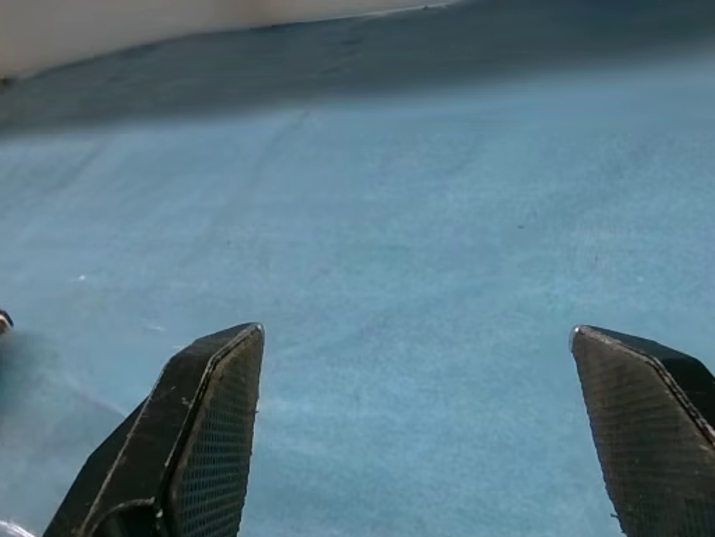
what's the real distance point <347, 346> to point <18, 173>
approx. 39.6 centimetres
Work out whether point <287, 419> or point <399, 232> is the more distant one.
point <399, 232>
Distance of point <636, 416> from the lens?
approx. 8.0 centimetres
